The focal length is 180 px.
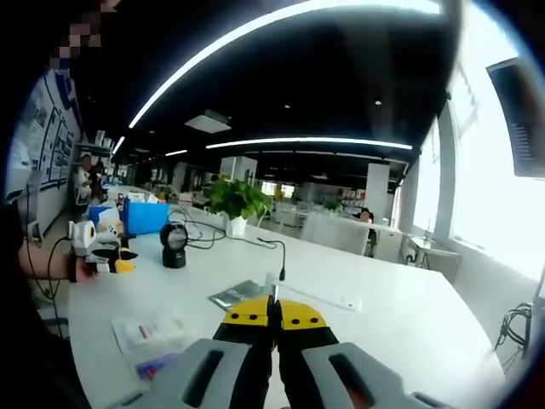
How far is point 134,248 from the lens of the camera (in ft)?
1.62

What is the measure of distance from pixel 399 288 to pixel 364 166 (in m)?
5.24

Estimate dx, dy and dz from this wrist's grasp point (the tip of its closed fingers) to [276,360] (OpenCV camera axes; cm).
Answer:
(-2.3, 19.3, 9.6)

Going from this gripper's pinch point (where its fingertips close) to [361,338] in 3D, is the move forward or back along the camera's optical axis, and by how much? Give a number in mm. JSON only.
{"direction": "forward", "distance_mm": 158}

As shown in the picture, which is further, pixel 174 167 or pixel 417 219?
pixel 174 167

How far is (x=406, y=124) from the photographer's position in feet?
8.28

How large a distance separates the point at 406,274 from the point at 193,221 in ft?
4.19

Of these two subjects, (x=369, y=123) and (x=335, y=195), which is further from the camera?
(x=335, y=195)

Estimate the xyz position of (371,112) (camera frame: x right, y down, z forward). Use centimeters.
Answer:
(156.1, -172.4, 257.6)

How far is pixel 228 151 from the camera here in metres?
5.32

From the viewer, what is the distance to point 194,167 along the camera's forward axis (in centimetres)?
520.0

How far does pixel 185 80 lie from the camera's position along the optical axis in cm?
218.5

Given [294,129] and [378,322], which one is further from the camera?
[294,129]

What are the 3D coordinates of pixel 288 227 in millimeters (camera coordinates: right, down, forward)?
(124, 428, 4439)

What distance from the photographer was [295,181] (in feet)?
17.71

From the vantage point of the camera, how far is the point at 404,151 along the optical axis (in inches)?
145.57

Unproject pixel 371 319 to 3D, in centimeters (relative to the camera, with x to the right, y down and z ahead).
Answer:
(22.2, 27.5, 35.3)

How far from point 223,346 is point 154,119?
18.091ft

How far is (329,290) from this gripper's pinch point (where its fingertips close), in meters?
0.45

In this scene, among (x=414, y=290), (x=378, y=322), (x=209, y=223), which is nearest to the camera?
(x=378, y=322)

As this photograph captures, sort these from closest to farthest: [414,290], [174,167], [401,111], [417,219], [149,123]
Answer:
1. [414,290]
2. [401,111]
3. [417,219]
4. [149,123]
5. [174,167]

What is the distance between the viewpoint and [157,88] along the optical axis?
2039mm

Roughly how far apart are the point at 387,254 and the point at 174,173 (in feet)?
20.25

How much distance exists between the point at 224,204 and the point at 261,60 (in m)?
2.20

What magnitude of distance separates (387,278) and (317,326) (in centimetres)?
74.2

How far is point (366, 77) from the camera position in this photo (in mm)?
1785

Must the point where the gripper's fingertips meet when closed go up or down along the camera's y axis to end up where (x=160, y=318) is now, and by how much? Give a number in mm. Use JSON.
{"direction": "down", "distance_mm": 154}
